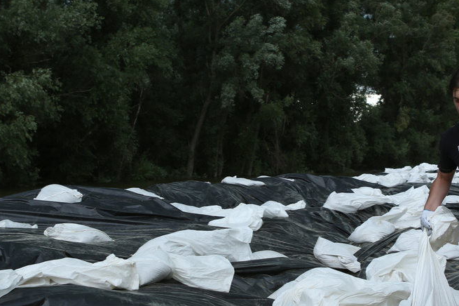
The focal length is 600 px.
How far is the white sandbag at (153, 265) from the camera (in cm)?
393.8
